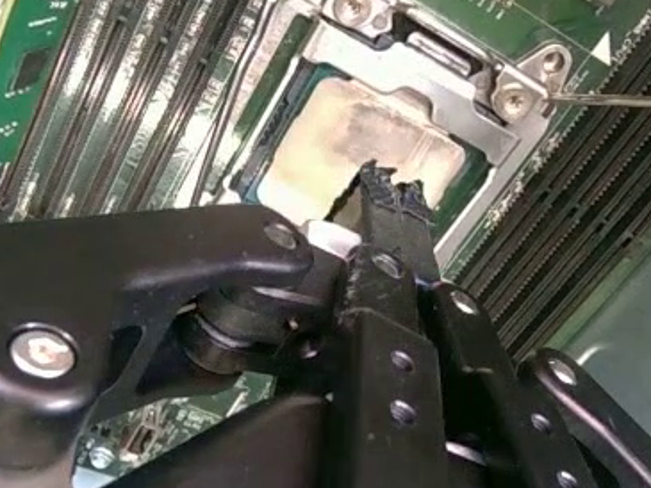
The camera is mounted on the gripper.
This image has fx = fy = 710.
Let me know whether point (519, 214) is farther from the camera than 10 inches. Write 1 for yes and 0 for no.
0

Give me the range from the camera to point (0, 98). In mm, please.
Roughly 149 millimeters

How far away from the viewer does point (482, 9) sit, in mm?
Roughly 168 millimeters

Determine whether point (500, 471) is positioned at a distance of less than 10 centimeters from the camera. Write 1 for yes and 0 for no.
1

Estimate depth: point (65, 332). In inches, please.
Roughly 2.9 inches

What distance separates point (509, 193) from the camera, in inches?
Roughly 7.6 inches

